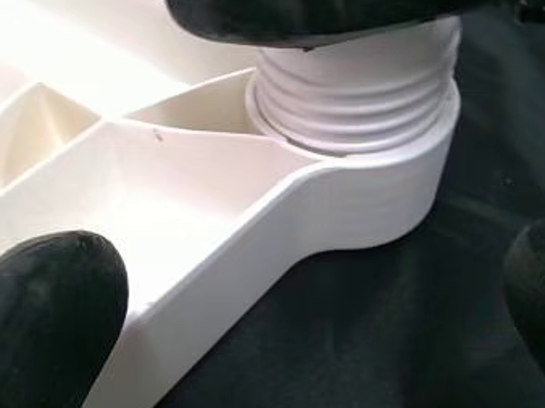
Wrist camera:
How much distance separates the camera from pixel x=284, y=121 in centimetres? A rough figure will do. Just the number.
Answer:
15
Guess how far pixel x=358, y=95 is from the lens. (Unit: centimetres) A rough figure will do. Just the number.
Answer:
14
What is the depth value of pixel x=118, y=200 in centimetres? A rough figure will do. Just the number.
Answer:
17
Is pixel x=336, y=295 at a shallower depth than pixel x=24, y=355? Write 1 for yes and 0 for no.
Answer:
0
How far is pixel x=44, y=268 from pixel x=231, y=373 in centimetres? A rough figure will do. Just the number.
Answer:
8
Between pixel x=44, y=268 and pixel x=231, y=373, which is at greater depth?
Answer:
pixel x=231, y=373
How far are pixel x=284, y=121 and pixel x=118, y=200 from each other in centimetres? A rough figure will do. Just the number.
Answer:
5
